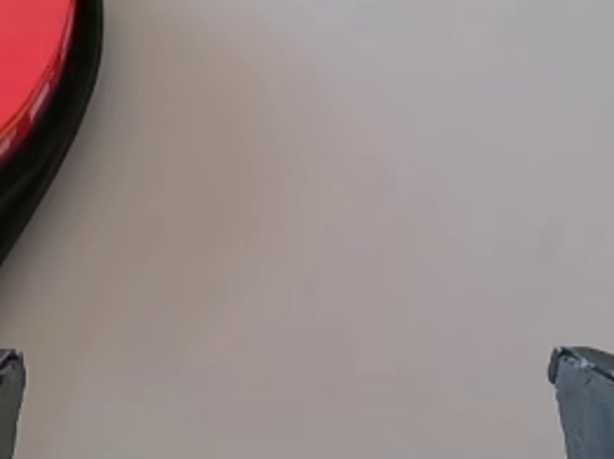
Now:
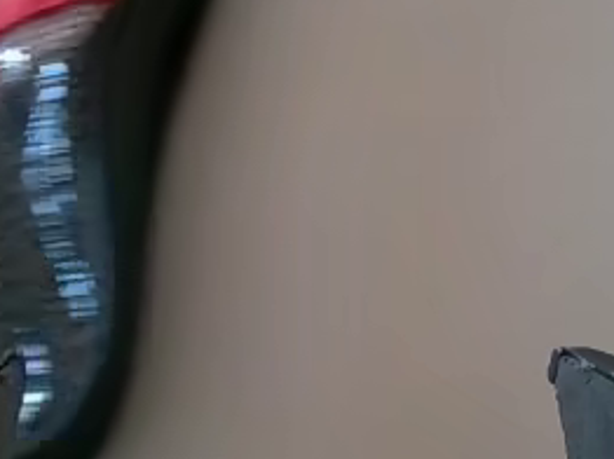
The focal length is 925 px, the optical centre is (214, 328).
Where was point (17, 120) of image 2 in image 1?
moved
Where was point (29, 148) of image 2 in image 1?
moved
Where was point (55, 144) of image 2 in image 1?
moved
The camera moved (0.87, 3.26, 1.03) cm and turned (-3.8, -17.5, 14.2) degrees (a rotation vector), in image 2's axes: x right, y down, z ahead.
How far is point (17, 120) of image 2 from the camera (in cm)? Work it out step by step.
Match in image 1: it moved, so can't triangulate
Depth by eye: about 21.9 cm
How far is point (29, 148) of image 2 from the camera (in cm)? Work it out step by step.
Match in image 1: it moved, so can't triangulate
Depth by eye: about 21.4 cm
